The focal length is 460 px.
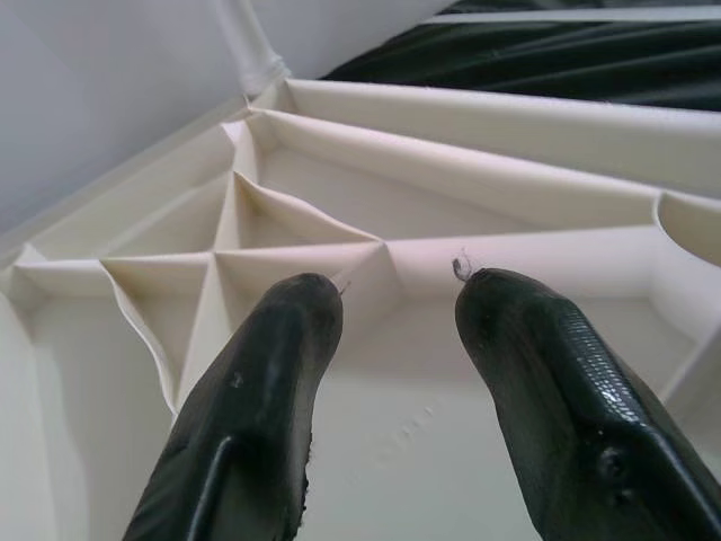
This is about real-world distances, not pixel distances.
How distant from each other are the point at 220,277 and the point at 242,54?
269mm

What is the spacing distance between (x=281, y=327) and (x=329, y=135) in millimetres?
299

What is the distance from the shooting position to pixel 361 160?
32.7cm

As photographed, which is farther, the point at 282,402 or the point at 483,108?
the point at 483,108

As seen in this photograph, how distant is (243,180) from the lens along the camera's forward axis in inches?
11.96

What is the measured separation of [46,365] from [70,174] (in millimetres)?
192

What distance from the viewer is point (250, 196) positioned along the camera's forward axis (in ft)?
1.009

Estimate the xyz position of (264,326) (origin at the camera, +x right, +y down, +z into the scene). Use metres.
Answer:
(-0.015, 0.008, 0.069)

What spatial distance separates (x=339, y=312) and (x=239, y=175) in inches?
9.41

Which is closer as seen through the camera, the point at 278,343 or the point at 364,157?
the point at 278,343

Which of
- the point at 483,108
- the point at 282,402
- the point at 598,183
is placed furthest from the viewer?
the point at 483,108

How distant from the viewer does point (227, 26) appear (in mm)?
399

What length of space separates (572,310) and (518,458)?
1.00 inches

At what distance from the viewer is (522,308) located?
0.072m

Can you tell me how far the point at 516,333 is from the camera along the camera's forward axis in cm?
7.2

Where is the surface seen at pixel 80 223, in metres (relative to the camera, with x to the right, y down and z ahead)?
(-0.220, -0.037, 0.349)

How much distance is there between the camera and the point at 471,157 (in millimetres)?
250

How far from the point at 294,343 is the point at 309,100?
387 millimetres

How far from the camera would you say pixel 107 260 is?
0.271 meters

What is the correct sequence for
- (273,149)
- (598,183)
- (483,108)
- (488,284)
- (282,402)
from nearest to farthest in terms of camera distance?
(282,402), (488,284), (598,183), (483,108), (273,149)

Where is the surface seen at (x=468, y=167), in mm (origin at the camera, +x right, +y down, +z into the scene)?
(57, -57, 252)

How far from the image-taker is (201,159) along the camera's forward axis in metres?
0.389
